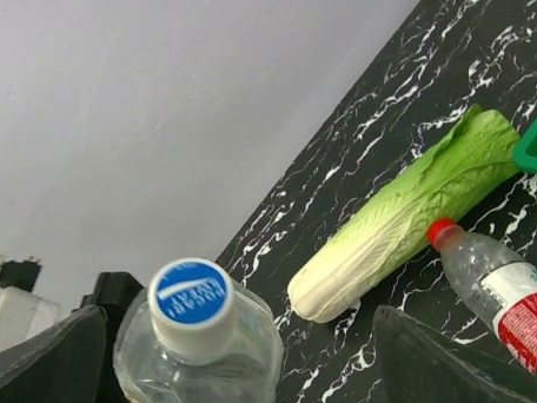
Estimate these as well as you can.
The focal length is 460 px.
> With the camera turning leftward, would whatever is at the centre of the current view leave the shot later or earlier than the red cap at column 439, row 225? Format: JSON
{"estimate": "later"}
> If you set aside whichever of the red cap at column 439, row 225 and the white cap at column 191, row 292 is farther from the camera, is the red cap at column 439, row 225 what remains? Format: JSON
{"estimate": "no"}
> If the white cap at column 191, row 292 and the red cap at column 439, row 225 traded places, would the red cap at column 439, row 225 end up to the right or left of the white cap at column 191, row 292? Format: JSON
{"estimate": "left"}
